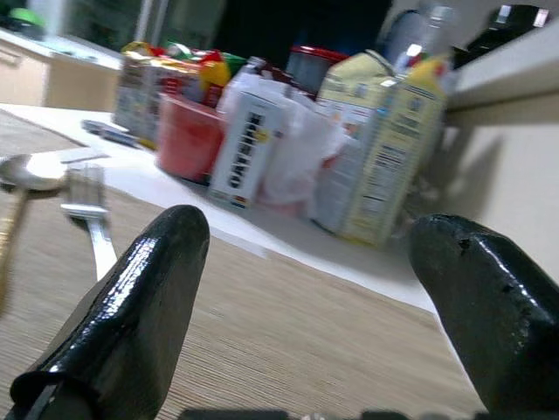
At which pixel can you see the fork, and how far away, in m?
(88,206), 0.256 m

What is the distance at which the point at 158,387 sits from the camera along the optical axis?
0.068 m

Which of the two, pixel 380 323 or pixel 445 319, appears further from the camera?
pixel 380 323

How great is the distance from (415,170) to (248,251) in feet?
0.760

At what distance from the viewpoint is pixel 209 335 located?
0.170m

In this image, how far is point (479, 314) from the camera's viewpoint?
0.073 m

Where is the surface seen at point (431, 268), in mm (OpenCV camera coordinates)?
(40, 16, 93)

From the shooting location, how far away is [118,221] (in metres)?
0.251

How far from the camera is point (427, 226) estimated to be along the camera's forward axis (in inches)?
3.69

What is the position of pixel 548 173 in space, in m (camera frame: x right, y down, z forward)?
(0.201, -0.024, 0.262)

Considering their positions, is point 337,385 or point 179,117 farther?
point 179,117

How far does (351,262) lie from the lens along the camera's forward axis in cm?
34.3

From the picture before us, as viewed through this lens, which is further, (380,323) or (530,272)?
(380,323)

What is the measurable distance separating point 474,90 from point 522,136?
9.7 cm

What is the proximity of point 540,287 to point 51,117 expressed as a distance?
21.93 inches

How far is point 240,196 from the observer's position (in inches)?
15.00

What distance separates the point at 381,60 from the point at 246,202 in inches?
10.35

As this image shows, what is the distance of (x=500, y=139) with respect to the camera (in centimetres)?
35.3
